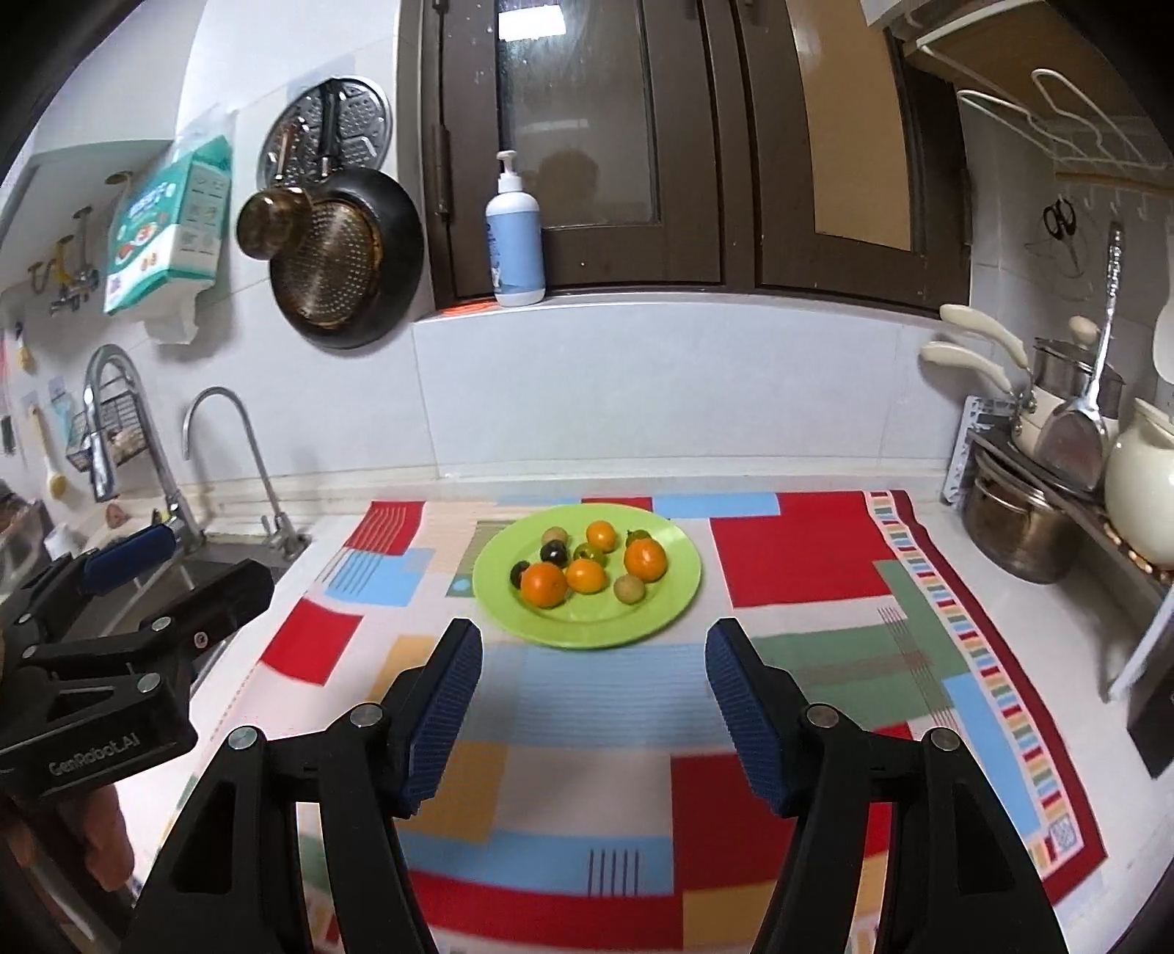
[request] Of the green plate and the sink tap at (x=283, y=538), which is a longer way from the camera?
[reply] The sink tap.
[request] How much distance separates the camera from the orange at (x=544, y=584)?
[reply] 387 millimetres.
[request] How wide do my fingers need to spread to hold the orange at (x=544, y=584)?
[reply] 40 millimetres.
